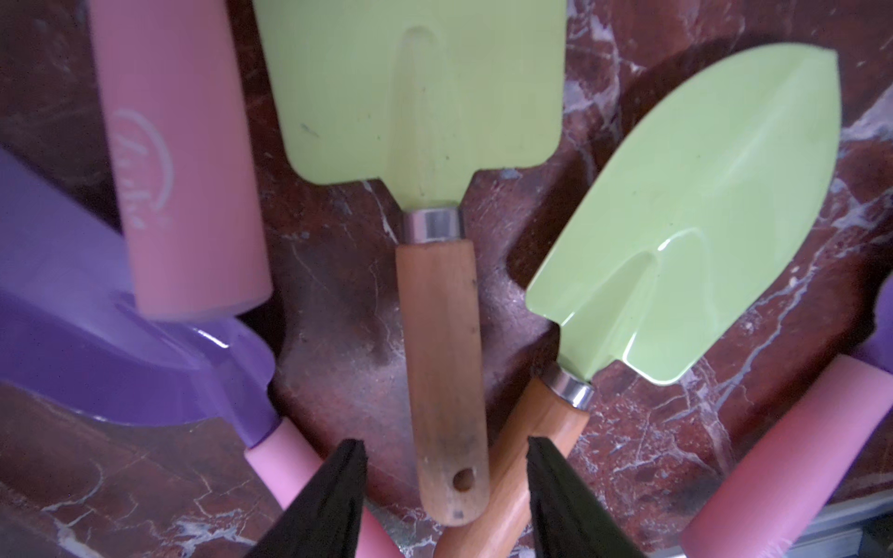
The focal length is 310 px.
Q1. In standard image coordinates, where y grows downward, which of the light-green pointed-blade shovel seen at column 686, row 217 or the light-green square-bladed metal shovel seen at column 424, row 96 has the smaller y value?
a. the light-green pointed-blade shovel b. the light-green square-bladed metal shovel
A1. b

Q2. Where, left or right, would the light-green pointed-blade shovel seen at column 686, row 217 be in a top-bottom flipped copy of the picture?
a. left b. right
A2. b

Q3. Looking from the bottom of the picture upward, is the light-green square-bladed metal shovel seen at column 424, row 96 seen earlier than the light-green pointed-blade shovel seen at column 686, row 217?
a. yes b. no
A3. b

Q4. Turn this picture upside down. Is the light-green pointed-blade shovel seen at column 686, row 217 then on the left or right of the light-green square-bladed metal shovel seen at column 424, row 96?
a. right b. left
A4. b

